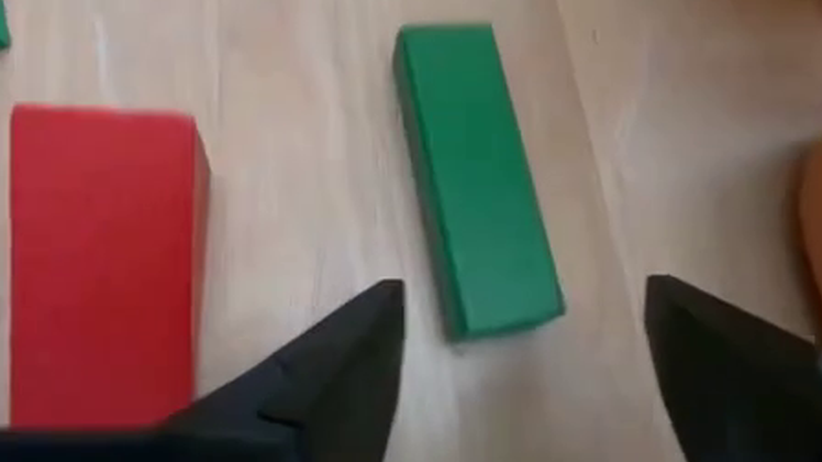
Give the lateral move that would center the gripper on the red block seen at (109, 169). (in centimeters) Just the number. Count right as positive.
-7.4

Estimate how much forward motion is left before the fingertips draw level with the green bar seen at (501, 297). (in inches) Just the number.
0.5

